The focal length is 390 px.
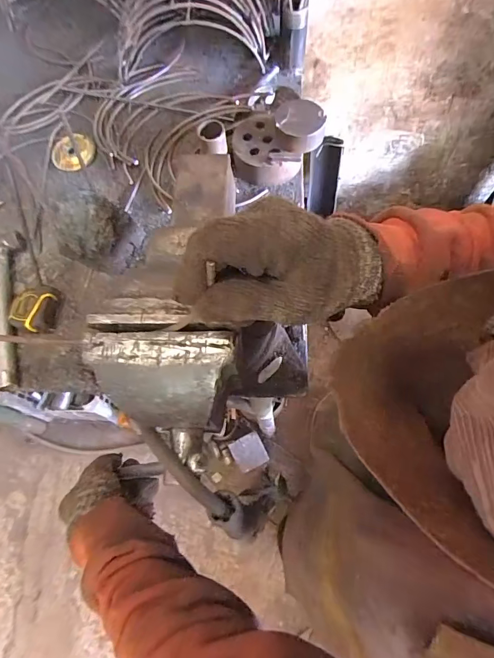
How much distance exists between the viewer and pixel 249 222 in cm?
22.5

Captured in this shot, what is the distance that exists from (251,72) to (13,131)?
0.42m

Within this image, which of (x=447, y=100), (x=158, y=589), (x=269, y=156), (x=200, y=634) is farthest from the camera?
(x=447, y=100)

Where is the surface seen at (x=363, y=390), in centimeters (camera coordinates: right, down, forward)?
(8.2, 4.3, 27.5)

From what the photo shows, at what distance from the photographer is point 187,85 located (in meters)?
0.70

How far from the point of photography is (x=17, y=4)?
2.197 ft

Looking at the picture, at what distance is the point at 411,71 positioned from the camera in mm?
1015

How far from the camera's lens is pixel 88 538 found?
36.4 cm

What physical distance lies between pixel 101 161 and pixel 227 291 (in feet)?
1.72

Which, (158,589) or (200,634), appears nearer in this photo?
(200,634)

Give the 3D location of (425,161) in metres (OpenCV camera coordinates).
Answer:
(0.580, -0.542, 1.265)

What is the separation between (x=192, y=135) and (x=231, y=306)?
1.650ft

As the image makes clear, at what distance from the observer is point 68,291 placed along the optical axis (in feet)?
1.85

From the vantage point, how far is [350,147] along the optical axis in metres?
1.23

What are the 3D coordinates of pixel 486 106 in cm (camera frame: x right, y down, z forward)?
(66.6, -62.0, 108.7)

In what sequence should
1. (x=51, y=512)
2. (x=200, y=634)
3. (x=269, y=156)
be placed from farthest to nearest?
(x=51, y=512)
(x=269, y=156)
(x=200, y=634)

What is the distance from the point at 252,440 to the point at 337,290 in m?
1.01

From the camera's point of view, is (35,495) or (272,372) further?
(35,495)

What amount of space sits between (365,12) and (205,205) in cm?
79.6

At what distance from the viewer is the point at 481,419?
6.47 inches

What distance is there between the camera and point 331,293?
25.6cm

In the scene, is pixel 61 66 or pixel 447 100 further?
pixel 447 100

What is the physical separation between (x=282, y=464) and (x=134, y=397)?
102.5 cm
